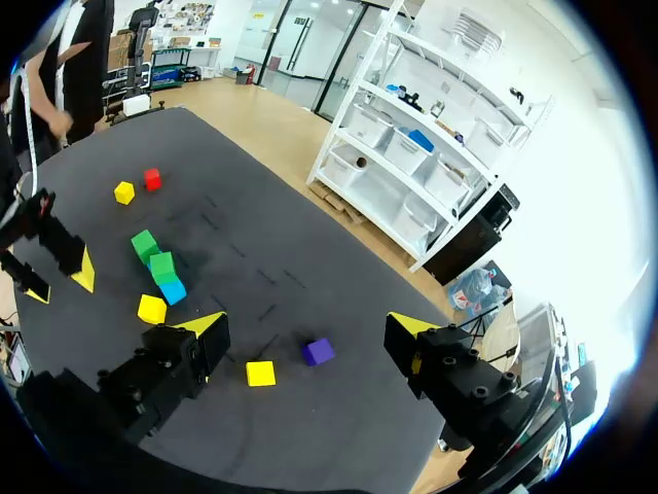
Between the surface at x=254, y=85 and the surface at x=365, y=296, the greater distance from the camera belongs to the surface at x=254, y=85.
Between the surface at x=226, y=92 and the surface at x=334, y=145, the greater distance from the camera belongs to the surface at x=226, y=92.
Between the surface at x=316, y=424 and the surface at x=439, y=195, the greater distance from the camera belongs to the surface at x=439, y=195.
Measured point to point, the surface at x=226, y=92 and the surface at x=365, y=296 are 3.65 meters apart.
